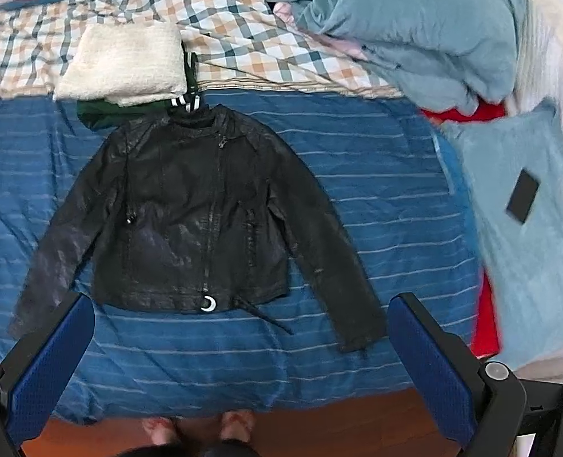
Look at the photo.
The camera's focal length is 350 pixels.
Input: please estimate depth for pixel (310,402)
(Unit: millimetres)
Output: 670 mm or so.
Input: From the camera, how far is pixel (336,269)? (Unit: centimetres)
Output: Estimated at 71.3 cm.
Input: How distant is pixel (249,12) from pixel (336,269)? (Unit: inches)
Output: They're about 29.8 in apart.
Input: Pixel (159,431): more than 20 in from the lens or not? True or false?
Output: true
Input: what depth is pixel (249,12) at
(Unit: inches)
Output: Roughly 35.6 in.
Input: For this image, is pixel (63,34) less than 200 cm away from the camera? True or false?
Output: true
